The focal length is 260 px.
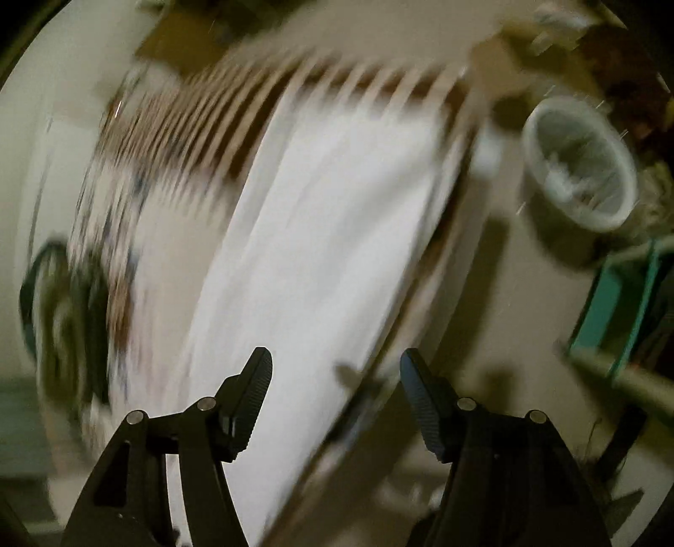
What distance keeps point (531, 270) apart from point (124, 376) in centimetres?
70.3

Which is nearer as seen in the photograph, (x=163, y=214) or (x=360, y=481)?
(x=360, y=481)

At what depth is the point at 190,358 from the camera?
0.312m

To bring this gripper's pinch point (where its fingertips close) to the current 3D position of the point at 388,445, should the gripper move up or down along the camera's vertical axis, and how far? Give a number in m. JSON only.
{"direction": "down", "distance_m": 0.117}

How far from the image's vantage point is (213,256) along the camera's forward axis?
298mm

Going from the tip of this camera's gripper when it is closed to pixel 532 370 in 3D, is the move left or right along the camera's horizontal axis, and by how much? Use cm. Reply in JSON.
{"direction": "right", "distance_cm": 18.7}

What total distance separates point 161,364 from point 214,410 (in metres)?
0.357

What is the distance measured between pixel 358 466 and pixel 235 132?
432mm

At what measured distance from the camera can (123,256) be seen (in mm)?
388

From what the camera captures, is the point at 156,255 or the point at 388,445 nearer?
the point at 388,445

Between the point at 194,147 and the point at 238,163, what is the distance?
0.125 m

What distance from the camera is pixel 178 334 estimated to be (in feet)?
1.050

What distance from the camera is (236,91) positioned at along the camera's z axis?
0.993 feet

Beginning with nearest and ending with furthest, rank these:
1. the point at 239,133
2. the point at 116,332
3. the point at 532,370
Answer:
the point at 532,370 < the point at 239,133 < the point at 116,332

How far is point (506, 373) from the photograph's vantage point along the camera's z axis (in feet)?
0.625

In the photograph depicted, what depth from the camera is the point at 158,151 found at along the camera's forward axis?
0.374 m

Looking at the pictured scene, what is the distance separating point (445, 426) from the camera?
2.71 inches

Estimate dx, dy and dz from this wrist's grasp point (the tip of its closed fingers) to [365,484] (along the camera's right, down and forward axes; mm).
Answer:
(35, 175, 87)

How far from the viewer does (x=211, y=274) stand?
0.299m

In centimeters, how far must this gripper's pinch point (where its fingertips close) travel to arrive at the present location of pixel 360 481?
19.7

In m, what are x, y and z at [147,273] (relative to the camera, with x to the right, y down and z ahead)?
(-0.299, -0.021, 0.343)

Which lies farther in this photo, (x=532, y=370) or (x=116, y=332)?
(x=116, y=332)

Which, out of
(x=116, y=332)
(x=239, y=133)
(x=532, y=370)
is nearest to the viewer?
(x=532, y=370)

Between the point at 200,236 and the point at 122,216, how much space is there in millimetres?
303

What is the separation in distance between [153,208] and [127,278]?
0.146 m

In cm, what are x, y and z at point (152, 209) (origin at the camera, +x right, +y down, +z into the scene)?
(-30.4, -12.9, 34.8)

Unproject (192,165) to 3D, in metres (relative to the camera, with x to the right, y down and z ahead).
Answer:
(-0.210, -0.180, 0.317)
